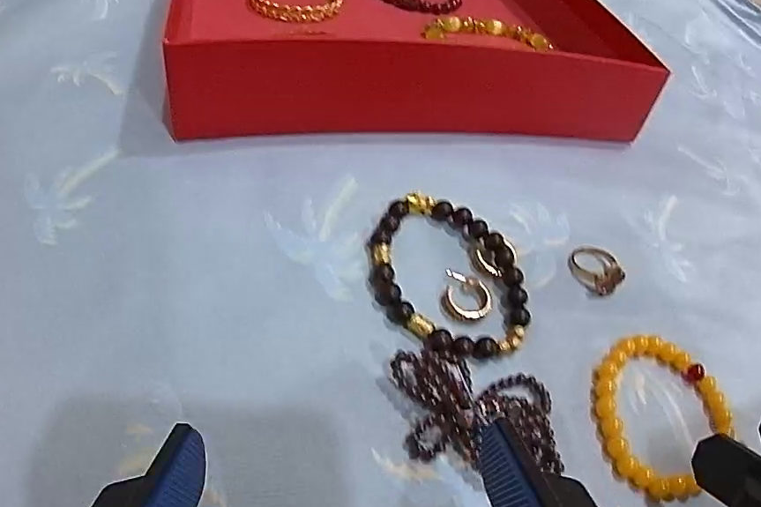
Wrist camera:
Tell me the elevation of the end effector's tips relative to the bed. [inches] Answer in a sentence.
To bring its tips level with the bed, the hand must descend 1 inch.
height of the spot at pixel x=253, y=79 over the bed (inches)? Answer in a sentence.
Relative to the bed, the height of the spot at pixel x=253, y=79 is 1 inch.
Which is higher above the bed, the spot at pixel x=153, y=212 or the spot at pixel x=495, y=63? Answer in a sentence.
Of the spot at pixel x=153, y=212 and the spot at pixel x=495, y=63, the spot at pixel x=495, y=63 is higher.
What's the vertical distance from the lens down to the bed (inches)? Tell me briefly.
The lens's height over the bed is 6 inches.
